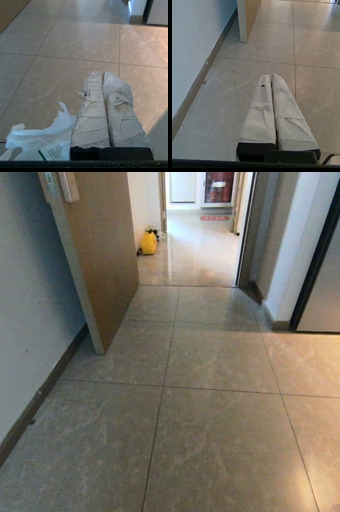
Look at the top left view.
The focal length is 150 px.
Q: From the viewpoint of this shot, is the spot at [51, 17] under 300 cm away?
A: yes
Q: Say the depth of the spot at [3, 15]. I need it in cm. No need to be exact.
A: 135 cm
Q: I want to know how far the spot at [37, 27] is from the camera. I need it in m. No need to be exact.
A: 1.42 m
